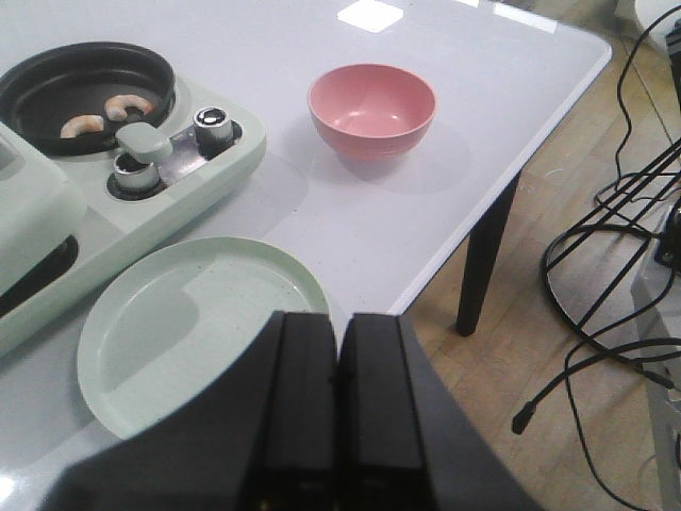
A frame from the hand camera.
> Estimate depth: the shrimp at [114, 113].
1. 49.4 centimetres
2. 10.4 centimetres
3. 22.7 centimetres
1. 49.4 centimetres
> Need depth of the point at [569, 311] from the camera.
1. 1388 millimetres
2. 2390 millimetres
1. 1388 millimetres
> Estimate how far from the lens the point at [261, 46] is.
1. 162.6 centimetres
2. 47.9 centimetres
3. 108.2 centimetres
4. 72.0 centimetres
4. 72.0 centimetres
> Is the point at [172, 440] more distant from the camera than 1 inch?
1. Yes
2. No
1. Yes
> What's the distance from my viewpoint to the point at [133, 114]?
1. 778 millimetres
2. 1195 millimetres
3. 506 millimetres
3. 506 millimetres
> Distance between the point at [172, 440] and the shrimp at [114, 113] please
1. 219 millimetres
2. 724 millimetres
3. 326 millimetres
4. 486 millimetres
4. 486 millimetres
